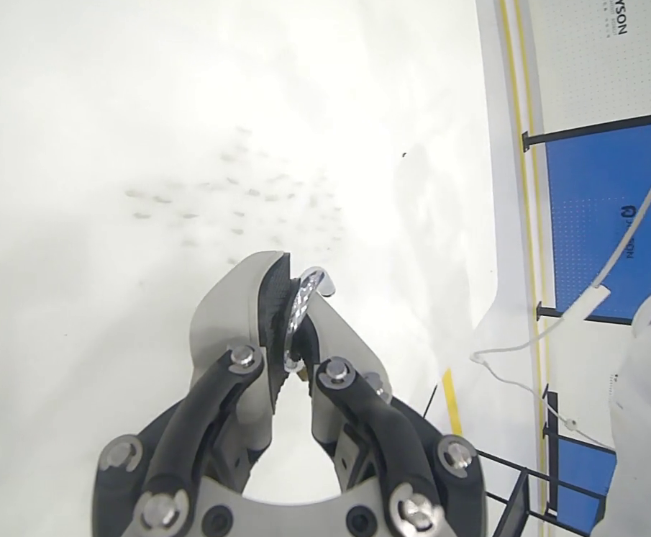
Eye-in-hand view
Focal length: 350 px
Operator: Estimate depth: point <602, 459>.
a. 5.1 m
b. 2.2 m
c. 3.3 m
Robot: c. 3.3 m
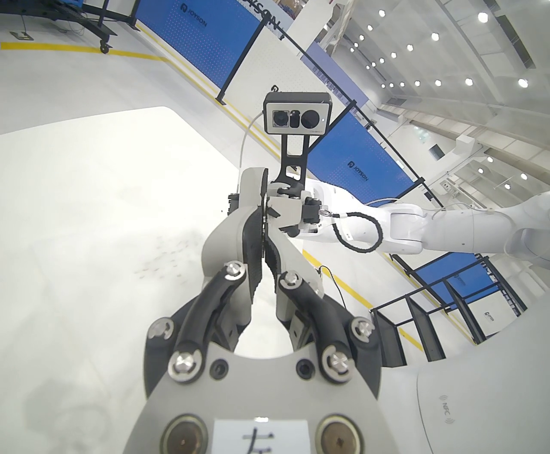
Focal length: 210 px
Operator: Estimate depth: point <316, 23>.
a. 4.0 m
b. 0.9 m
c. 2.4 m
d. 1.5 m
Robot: a. 4.0 m
